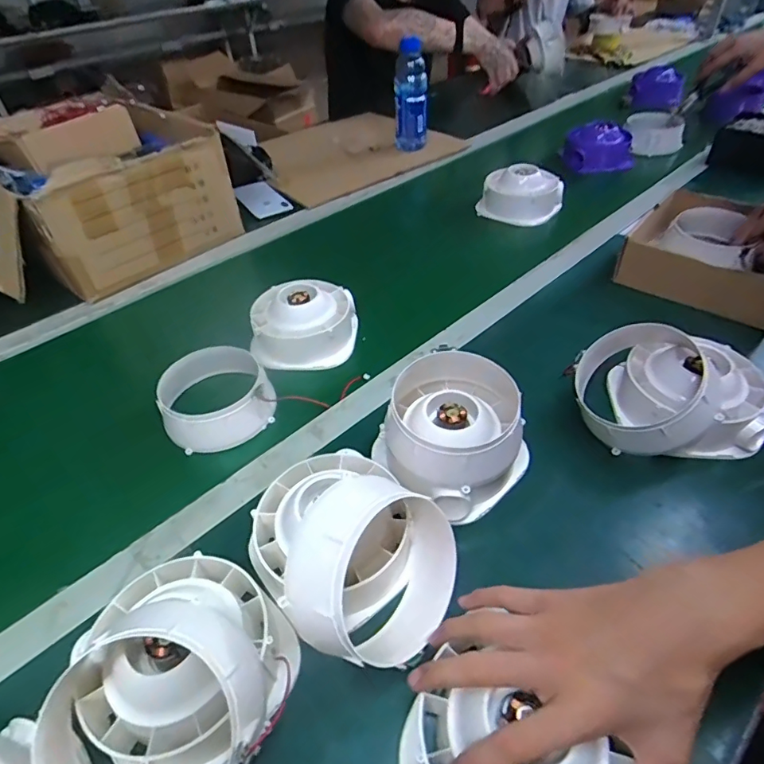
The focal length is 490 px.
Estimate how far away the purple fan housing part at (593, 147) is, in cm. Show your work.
Endpoints: (563, 147), (631, 147)
Actual size ≈ 14.6 cm
Size in pixels = 631 − 563 = 68 px
Distance = focal length × actual size / size in pixels = 490 × 14.6 / 68 = 105.2 cm
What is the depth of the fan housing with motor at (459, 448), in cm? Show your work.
Endpoints: (395, 379), (521, 478)
Actual size ≈ 15.5 cm
Size in pixels = √((521 − 395)² + (478 − 379)²) = 160 px
Distance = focal length × actual size / size in pixels = 490 × 15.5 / 160 = 47.5 cm
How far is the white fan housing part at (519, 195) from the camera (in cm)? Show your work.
Endpoints: (476, 204), (562, 204)
Actual size ≈ 15.9 cm
Size in pixels = 562 − 476 = 86 px
Distance = focal length × actual size / size in pixels = 490 × 15.9 / 86 = 90.6 cm
